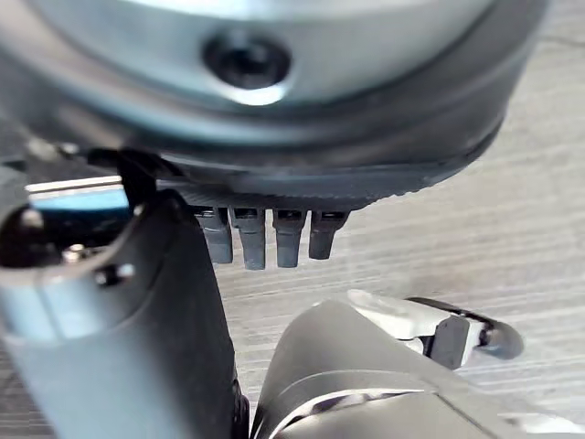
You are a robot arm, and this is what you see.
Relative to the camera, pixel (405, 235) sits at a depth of 24 in.
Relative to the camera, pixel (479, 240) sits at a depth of 23 in.
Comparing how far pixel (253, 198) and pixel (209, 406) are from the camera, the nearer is pixel (209, 406).
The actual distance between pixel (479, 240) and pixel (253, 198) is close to 25 in.
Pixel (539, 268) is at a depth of 22 in.
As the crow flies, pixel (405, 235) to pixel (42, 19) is 25 in.
